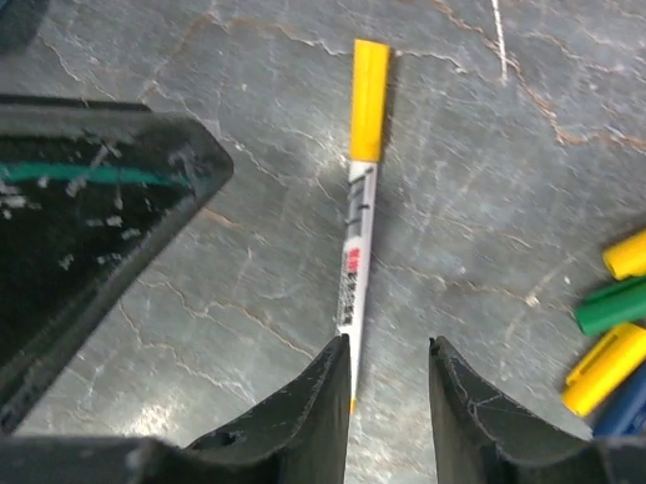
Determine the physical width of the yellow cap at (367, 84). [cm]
1.2 centimeters

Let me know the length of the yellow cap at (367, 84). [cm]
3.9 centimeters

